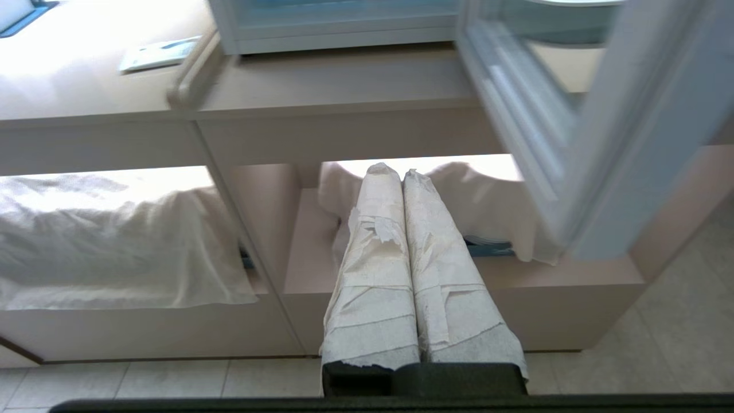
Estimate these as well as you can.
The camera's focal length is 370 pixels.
Operator: Find the depth of the surface at (564, 265). Answer in inches. Just the number.
Robot: 33.8
Operator: Please tell me whether the surface at (586, 38) or the surface at (281, 343) is farther from the camera.
Robot: surface at (281, 343)
Operator: ok so the surface at (520, 81) and the surface at (159, 380), which one is further away from the camera in this shot
Robot: surface at (159, 380)
Operator: I want to know how far the surface at (108, 315) is from the camera. Answer in inches. Just the number.
Robot: 36.5
Operator: How far off is the surface at (134, 345) from whoever took this picture? Answer in inches. Just the number.
Robot: 41.8
